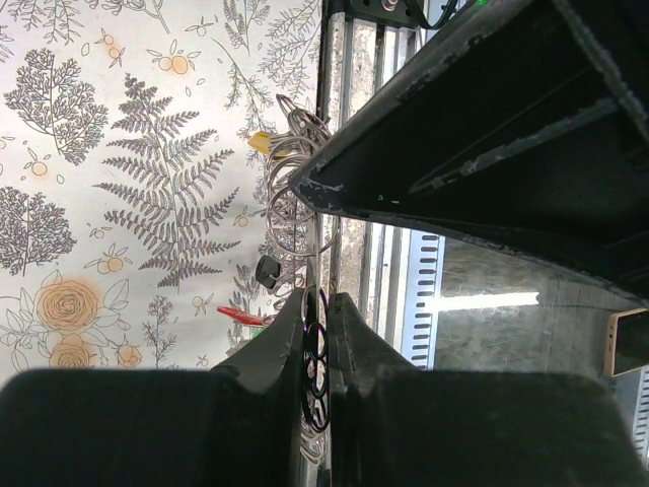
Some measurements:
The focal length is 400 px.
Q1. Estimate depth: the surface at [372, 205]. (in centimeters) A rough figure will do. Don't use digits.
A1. Eleven centimetres

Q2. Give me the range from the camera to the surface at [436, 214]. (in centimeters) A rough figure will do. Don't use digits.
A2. Ten centimetres

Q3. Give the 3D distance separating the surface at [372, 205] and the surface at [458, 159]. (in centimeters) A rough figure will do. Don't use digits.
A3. Three centimetres

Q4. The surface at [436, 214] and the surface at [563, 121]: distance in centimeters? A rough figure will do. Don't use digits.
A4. Four centimetres

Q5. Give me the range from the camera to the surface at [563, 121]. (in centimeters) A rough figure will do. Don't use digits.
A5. Seven centimetres

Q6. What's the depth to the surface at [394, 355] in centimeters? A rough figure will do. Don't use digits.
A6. Nine centimetres

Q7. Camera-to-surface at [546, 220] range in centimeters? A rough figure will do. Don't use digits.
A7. Nine centimetres

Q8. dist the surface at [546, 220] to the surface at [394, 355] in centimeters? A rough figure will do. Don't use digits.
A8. Five centimetres

